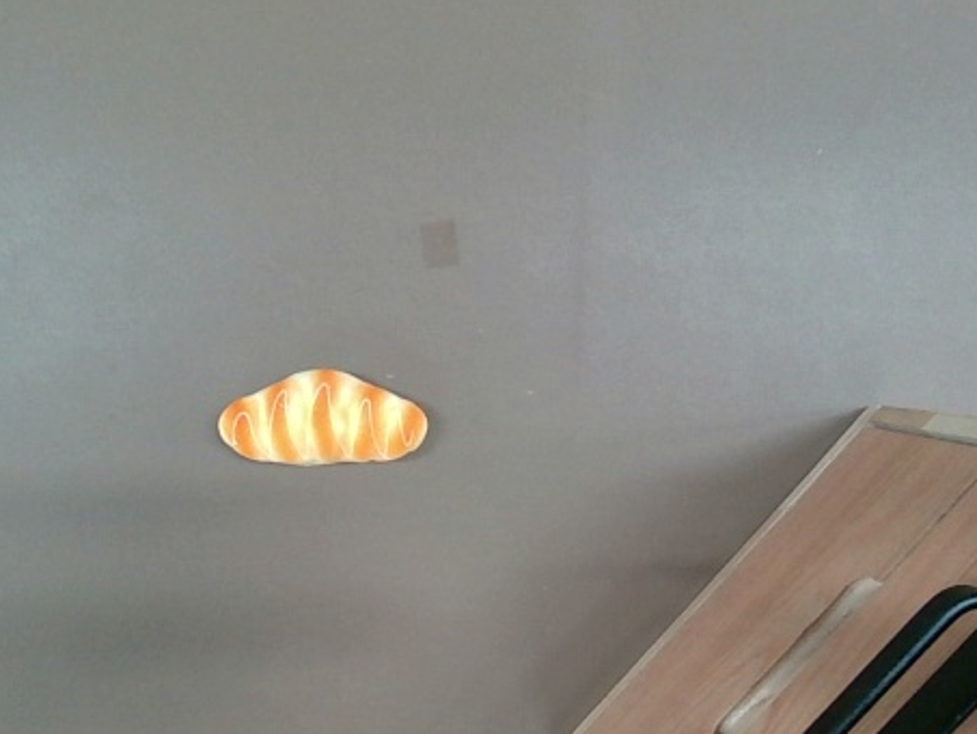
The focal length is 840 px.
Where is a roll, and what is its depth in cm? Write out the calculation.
Pixel: (326, 419)
Opposite edges: (218, 417), (428, 417)
Size in pixels = 428 - 218 = 210 px
Physical size ~ 14.1 cm
Depth = focal length * physical size / size in pixels = 840 * 14.1 / 210 = 56.4 cm
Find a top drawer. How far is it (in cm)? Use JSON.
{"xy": [764, 672], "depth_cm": 46.3}
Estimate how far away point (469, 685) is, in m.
0.613
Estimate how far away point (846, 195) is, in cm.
55.6
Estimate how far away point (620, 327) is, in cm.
56.6
